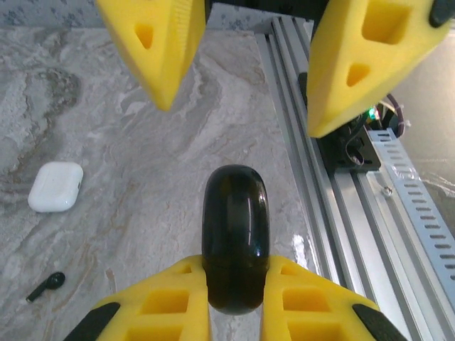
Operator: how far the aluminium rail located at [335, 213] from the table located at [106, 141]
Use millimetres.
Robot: 286 mm
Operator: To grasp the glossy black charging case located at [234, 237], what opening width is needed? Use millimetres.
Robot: Something like 18 mm.
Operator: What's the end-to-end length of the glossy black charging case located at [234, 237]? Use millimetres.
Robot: About 43 mm.
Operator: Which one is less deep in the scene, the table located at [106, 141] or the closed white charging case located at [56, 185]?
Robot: The nearer one is the closed white charging case.
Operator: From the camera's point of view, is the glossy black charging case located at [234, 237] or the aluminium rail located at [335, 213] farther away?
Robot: The more distant is the aluminium rail.
